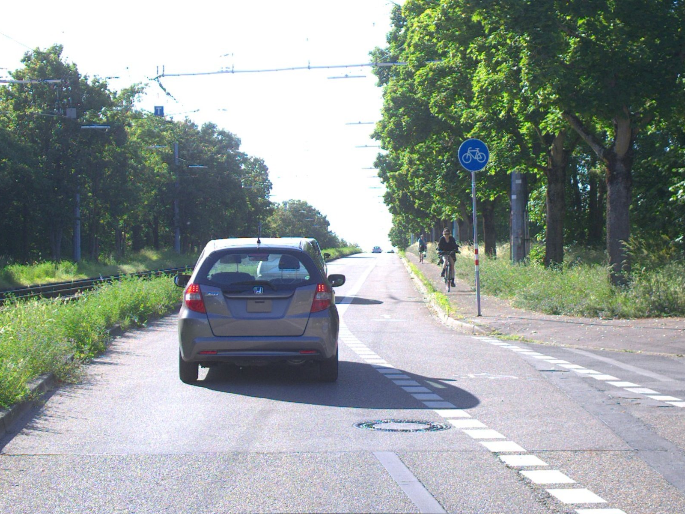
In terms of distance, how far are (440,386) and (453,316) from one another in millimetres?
13681

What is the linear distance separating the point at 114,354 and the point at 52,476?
9469mm

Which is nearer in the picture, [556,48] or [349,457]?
[349,457]

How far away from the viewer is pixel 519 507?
8.22 m

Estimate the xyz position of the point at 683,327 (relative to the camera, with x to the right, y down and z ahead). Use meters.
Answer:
(5.27, 1.08, 22.69)

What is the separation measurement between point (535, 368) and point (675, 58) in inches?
447

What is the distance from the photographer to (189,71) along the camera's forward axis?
48.5 m

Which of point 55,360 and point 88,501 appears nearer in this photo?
point 88,501

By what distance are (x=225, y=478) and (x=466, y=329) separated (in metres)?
15.7

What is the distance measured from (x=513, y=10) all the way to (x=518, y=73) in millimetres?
1684

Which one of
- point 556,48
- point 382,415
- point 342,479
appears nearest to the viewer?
point 342,479

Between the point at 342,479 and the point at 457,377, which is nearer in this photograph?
the point at 342,479

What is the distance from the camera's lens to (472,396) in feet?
45.4

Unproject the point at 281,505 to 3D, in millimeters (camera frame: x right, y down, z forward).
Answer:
(-342, 1389, 8271)

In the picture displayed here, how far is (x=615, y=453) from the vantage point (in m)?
10.3

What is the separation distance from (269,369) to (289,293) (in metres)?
0.86

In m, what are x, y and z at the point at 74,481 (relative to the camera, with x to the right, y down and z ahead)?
(-1.65, 1.38, 9.05)

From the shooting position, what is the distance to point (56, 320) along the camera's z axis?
731 inches

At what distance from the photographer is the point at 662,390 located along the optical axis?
48.6 feet

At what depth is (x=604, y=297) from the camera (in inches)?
1023

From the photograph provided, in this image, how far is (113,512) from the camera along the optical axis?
8.04 m

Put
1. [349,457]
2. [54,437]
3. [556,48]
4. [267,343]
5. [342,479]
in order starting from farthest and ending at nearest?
[556,48] → [267,343] → [54,437] → [349,457] → [342,479]

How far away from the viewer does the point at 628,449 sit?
34.4 ft
